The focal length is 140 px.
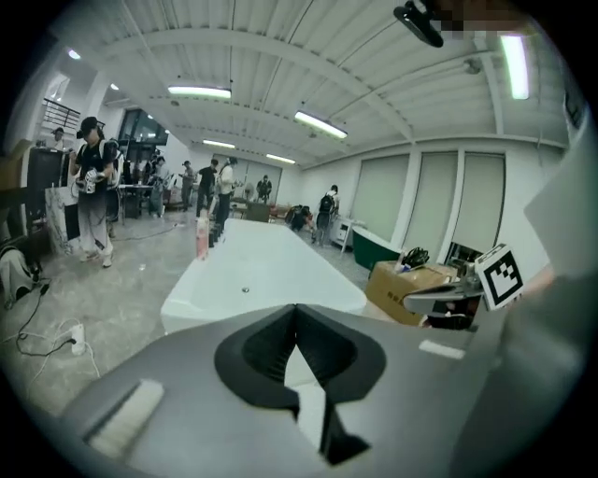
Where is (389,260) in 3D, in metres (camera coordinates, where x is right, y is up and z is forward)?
(1.623, -0.411, 2.136)

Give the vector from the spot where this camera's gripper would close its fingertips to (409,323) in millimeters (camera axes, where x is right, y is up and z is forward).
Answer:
(1124, -808, 913)

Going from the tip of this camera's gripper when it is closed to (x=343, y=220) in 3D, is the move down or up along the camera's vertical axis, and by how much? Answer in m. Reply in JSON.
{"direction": "up", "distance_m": 0.441}

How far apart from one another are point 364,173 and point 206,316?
4547mm

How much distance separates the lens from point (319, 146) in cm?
416.5

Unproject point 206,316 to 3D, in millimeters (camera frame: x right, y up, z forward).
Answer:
(-236, -219, 314)

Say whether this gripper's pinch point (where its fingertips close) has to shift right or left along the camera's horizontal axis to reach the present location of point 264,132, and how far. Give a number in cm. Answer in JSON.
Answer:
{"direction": "left", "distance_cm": 93.1}

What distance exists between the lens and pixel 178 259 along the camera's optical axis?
1.50 m

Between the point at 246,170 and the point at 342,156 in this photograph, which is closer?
the point at 342,156

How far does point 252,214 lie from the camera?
2.78 meters

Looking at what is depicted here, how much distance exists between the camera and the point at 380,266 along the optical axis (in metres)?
1.44

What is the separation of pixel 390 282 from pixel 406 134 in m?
2.91

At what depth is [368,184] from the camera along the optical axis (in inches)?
139.38

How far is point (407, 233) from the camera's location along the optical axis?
253.4 centimetres

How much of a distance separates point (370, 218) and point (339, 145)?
235.3 cm

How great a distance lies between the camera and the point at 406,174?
254.1 cm

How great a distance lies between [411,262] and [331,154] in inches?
181.52

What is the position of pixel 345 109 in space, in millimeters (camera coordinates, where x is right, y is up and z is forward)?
(994, 2479, 2117)

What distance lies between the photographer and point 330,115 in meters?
2.42

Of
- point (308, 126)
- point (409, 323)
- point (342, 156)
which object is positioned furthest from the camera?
point (342, 156)

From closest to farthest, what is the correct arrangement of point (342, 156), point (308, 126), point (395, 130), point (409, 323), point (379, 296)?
point (409, 323) < point (379, 296) < point (395, 130) < point (308, 126) < point (342, 156)

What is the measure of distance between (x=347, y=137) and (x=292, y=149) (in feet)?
8.13

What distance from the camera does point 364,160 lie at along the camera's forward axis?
3.62 meters

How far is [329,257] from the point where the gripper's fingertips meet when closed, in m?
2.90

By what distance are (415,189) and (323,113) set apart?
2497mm

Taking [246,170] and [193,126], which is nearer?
[193,126]

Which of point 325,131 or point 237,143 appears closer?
point 325,131
